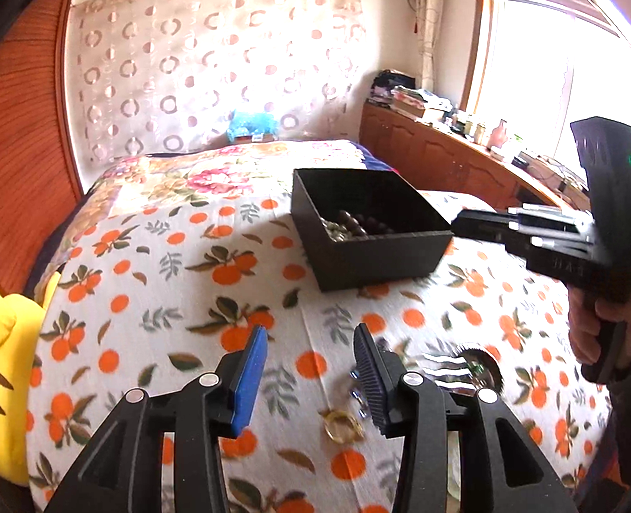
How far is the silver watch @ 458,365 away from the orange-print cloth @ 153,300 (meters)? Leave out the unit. 0.256
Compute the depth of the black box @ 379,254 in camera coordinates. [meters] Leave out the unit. 0.199
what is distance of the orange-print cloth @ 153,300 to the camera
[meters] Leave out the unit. 0.184
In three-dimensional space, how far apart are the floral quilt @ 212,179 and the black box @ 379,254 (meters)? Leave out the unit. 0.983
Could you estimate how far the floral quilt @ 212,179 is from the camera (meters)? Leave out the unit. 0.990
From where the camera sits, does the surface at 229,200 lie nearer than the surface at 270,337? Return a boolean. False
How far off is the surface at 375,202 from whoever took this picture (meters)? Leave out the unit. 0.307
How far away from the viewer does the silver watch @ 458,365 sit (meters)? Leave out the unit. 0.168
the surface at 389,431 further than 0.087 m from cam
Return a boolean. False
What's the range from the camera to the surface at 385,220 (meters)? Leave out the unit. 0.309
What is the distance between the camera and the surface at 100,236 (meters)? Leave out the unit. 0.232
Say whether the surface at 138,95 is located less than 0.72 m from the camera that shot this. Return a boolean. False
